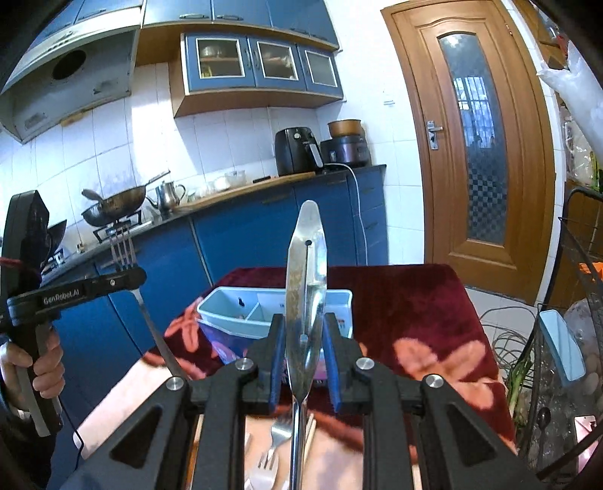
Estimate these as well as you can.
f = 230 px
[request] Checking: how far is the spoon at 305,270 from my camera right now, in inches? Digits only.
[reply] 5.0
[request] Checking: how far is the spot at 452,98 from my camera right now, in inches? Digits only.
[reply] 33.2
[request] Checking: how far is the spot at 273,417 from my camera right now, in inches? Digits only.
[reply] 8.9
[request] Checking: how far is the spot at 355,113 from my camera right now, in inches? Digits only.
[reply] 53.2
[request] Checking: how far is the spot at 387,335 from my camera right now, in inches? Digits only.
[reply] 12.5
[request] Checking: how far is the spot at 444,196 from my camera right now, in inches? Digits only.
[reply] 45.8
